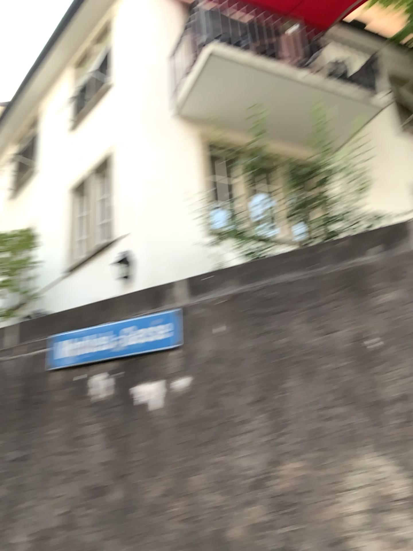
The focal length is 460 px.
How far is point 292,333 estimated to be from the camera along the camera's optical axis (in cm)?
214

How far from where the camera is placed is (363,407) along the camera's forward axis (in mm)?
1896

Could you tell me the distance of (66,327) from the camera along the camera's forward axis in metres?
2.75

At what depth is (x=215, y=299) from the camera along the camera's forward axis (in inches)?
93.6

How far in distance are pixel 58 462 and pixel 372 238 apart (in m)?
1.97

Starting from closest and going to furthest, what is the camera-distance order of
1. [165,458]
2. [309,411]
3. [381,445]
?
[381,445], [309,411], [165,458]

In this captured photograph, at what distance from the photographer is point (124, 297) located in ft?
8.71

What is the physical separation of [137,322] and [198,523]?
1019 mm

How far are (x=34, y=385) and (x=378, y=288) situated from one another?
6.56 ft

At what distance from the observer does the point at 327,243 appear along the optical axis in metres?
2.24

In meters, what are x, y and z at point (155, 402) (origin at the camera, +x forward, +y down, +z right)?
(2.33, 0.65, -0.26)

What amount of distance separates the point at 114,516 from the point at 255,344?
1060 mm

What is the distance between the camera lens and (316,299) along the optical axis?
2148mm

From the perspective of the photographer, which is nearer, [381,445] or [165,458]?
[381,445]

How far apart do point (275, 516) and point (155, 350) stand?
0.97 m

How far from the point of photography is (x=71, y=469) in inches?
94.6

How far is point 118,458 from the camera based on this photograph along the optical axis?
2.31 metres

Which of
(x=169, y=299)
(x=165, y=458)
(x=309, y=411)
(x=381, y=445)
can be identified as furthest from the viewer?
(x=169, y=299)

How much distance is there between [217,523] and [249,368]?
672 millimetres

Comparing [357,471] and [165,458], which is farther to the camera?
[165,458]

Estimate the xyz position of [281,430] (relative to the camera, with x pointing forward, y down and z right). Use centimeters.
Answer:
(200, 68, 32)

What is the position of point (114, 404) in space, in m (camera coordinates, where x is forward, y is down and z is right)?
(2.43, 0.69, -0.49)
